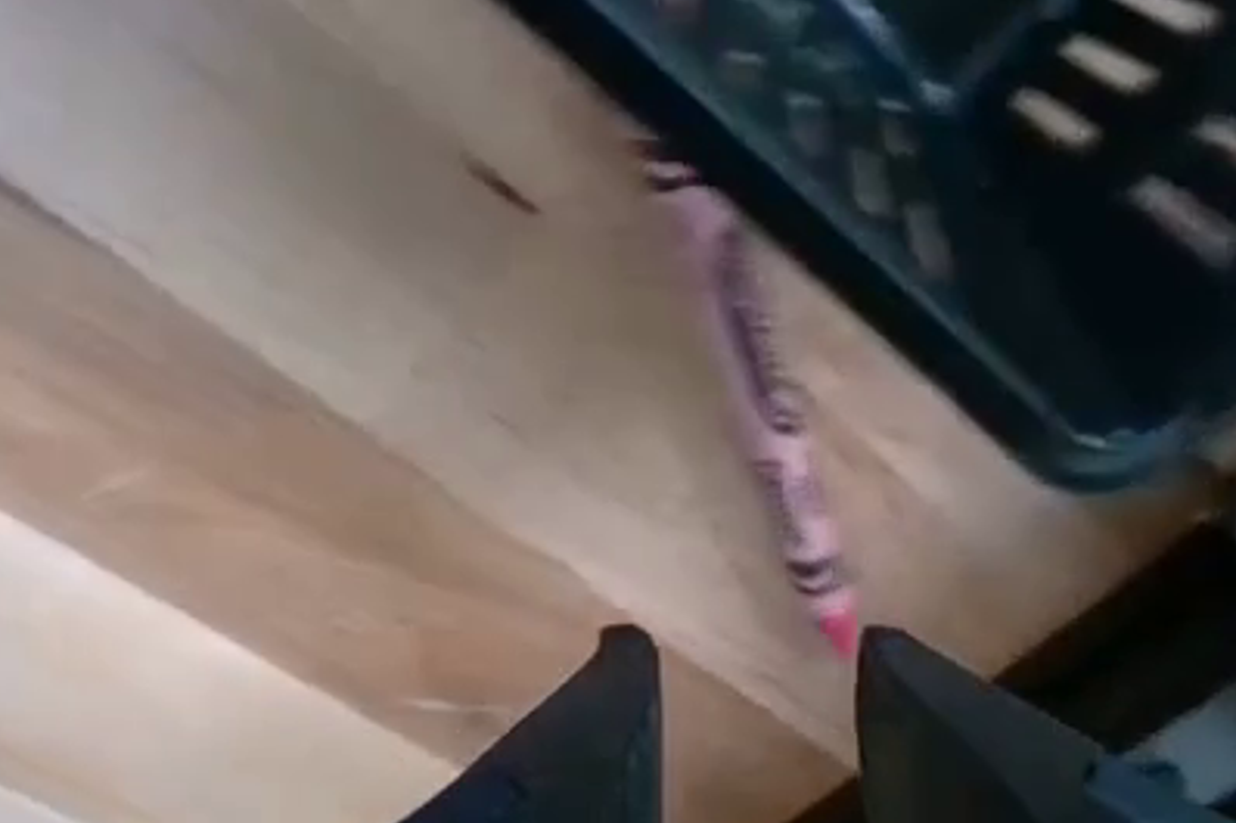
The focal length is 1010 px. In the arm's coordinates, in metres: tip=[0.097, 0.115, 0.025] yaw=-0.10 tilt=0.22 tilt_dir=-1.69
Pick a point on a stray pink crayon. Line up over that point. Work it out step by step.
Stray pink crayon: at (759, 439)
Going straight down, the gripper lands at: (754, 479)
Gap right in the picture ~ 0.000 m
Gap up in the picture ~ 0.007 m
Picture right, in the arm's axes = (cos(yaw), sin(yaw)) = (cos(-0.10), sin(-0.10)) = (0.995, -0.100)
Picture up, in the arm's axes = (-sin(yaw), cos(yaw)) = (0.100, 0.995)
Move = gap right * picture right + gap up * picture up = 0.000 * (0.995, -0.100) + 0.007 * (0.100, 0.995) = (0.001, 0.007) m
New position = tip + move = (0.097, 0.115) + (0.001, 0.007) = (0.098, 0.122) m
Length of the move = sqrt(0.001**2 + 0.007**2) = 0.007 m
Lined up already (within 0.02 m)? 0.007 < 0.02, so yes
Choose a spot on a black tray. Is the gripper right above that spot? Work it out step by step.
Black tray: at (1125, 156)
Going straight down, the gripper lands at: (754, 479)
Gap right in the picture ~ 0.031 m
Gap up in the picture ~ 0.051 m
Picture right, in the arm's axes = (cos(yaw), sin(yaw)) = (cos(-0.10), sin(-0.10)) = (0.995, -0.100)
Picture up, in the arm's axes = (-sin(yaw), cos(yaw)) = (0.100, 0.995)
Move = gap right * picture right + gap up * picture up = 0.031 * (0.995, -0.100) + 0.051 * (0.100, 0.995) = (0.036, 0.048) m
New position = tip + move = (0.097, 0.115) + (0.036, 0.048) = (0.133, 0.163) m
Length of the move = sqrt(0.036**2 + 0.048**2) = 0.060 m
Lined up (within 0.02 m)? 0.060 >= 0.02, so no
